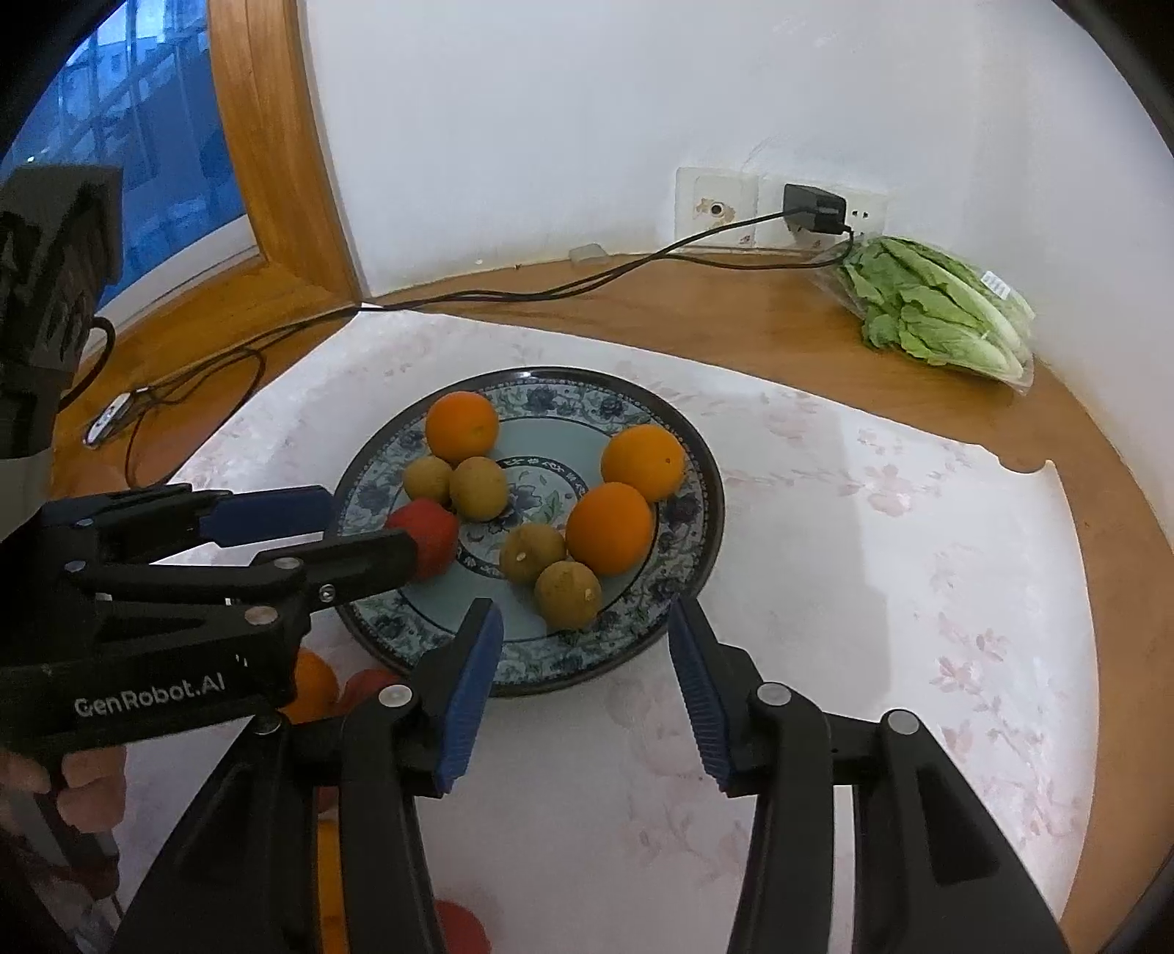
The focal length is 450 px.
the bagged lettuce is the destination; in depth from the camera, the yellow-brown fruit at pixel 566,595 goes farther
In distance from the camera, the blue-patterned plate at pixel 543,396 compared with the yellow-brown fruit at pixel 566,595 is farther.
The plugged charger at pixel 811,209 reaches the yellow-brown fruit at pixel 566,595 after moving, by the camera's directions, 0.217 m left, 0.302 m down and 0.176 m back.
